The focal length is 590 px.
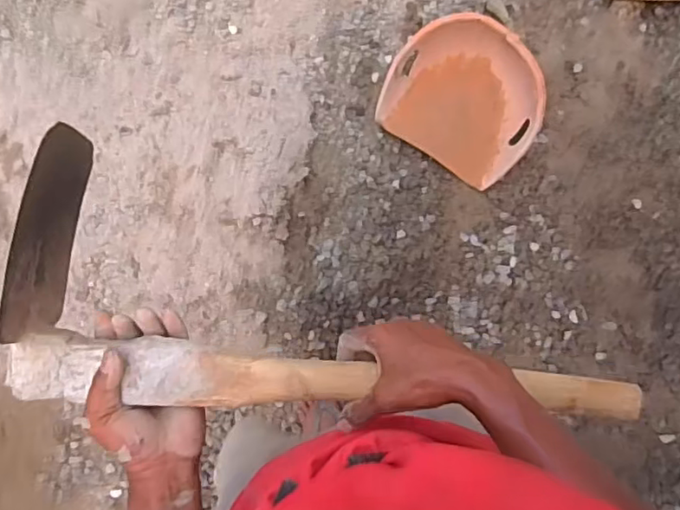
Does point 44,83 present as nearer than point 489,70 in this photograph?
Yes

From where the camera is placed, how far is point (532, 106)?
1.548 meters

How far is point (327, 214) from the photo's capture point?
1449 millimetres

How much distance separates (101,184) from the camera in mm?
1336

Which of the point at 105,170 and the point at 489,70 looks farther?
the point at 489,70

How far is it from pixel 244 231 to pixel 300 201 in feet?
0.499

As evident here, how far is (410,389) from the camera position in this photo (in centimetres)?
50.3

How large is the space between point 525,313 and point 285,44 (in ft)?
2.942

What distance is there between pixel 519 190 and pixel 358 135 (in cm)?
44.3

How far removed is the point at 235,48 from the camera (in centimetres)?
147.8

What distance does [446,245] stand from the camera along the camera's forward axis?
5.030 feet

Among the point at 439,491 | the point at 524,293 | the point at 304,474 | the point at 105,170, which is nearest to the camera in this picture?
the point at 439,491

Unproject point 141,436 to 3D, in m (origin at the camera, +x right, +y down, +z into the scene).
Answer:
(-0.167, 0.154, 0.495)

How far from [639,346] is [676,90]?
27.10 inches

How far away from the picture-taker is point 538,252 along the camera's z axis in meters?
1.519

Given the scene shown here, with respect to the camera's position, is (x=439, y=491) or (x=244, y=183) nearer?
(x=439, y=491)

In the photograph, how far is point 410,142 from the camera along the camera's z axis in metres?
1.592

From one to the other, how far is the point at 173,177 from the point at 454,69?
0.801 meters

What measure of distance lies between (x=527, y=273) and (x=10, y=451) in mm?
1315

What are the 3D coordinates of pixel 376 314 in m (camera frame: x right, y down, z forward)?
(0.092, 0.151, 1.502)

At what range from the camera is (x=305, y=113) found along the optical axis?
1.451m

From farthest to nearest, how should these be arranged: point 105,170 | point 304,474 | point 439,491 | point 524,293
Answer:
1. point 524,293
2. point 105,170
3. point 304,474
4. point 439,491

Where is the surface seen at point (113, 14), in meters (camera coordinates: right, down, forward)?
(-0.554, -0.590, 1.435)
